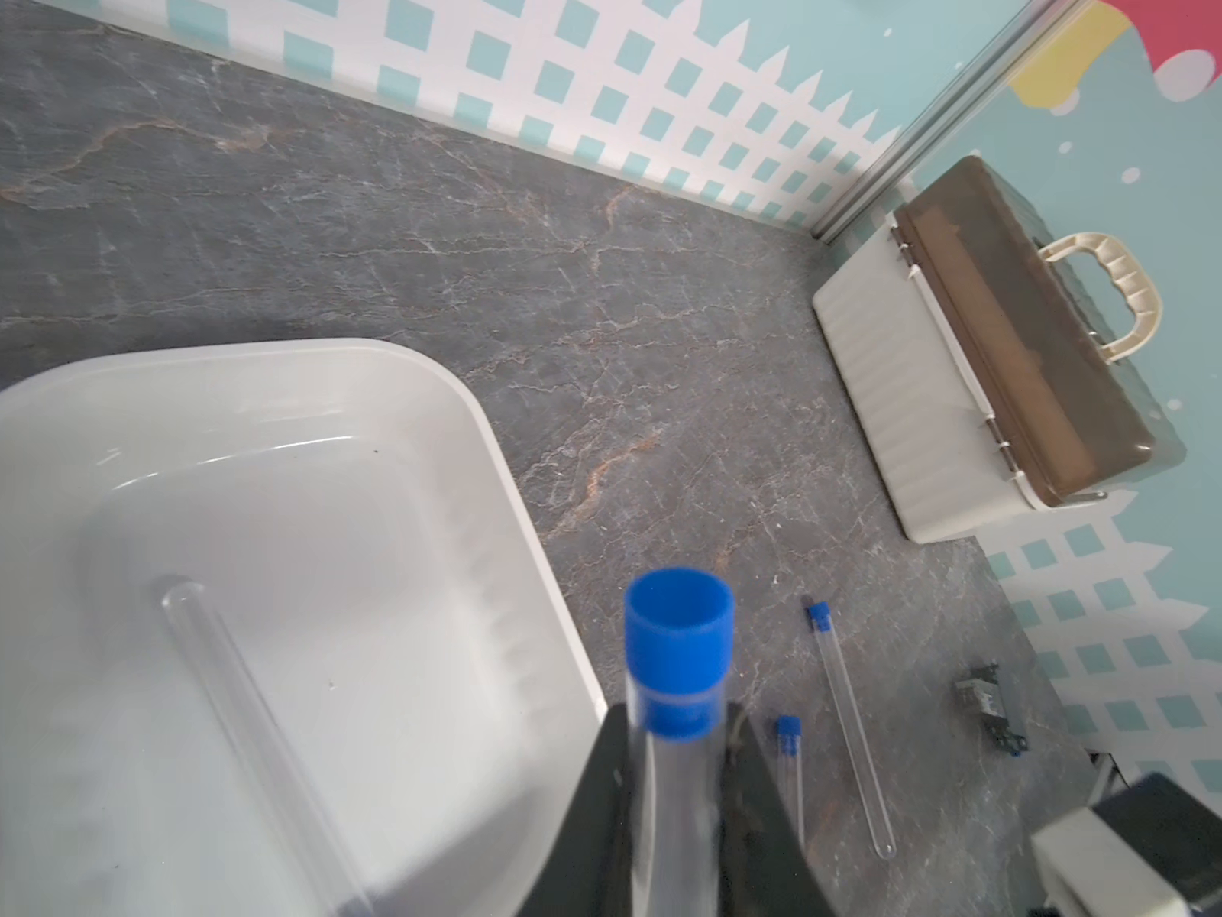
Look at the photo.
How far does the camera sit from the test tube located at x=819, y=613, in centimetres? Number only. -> 40.0
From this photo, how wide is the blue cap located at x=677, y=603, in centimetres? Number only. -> 1.4
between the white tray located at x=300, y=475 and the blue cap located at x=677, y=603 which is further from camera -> white tray
